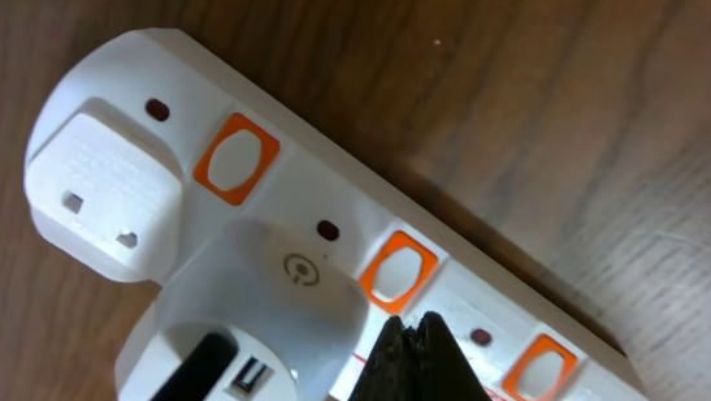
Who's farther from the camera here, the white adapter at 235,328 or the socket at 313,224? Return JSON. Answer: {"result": "socket"}
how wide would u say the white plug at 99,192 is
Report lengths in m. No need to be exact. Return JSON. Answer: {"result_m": 0.04}
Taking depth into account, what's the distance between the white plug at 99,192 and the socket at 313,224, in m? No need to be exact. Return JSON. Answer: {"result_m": 0.06}
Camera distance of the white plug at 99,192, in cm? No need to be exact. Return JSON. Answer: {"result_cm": 12}
